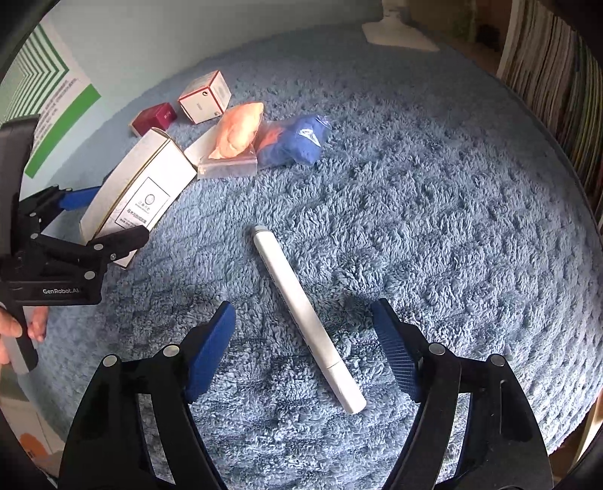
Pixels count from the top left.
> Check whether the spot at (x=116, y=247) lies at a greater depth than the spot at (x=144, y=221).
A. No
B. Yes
A
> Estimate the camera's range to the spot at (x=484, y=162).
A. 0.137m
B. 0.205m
A
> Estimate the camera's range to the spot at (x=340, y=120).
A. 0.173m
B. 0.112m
A
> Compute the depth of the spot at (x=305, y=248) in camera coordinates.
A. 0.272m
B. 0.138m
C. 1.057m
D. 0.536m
B
